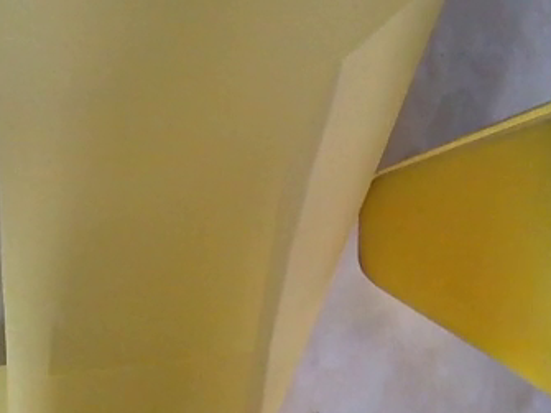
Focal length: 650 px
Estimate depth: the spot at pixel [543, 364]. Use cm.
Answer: 7.6 centimetres
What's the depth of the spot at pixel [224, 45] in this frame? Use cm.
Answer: 11.6 centimetres
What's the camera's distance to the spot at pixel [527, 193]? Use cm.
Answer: 7.7 centimetres
